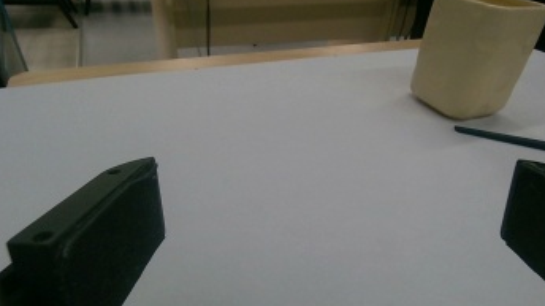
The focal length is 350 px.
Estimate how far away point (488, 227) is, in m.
0.23
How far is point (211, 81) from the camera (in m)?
0.39
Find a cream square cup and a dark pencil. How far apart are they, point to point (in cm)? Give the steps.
Cream square cup: pixel (480, 49), depth ≈ 31.0 cm
Dark pencil: pixel (539, 143), depth ≈ 32.3 cm
Gap across the image ≈ 10.5 cm
Depth gap = 32.3 - 31.0 = 1.3 cm
Total distance = √(gap across the image² + depth gap²) = √(10.5² + 1.3²) = 10.6 cm
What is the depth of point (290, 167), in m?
0.27
